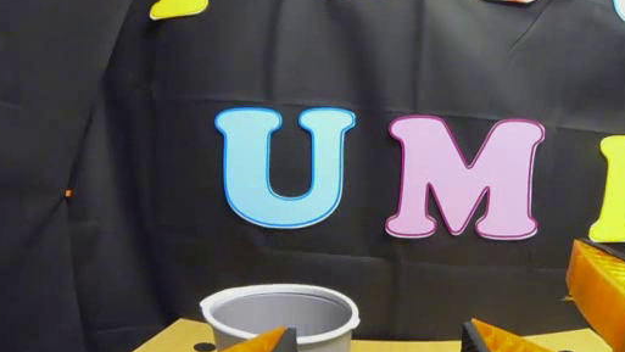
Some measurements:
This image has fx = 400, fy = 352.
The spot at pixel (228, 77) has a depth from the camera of sixty-eight centimetres.
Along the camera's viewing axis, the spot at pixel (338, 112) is sixty-two centimetres out.
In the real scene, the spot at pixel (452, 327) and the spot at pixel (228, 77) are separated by sixty-four centimetres, point to point.
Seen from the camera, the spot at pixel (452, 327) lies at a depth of sixty centimetres.
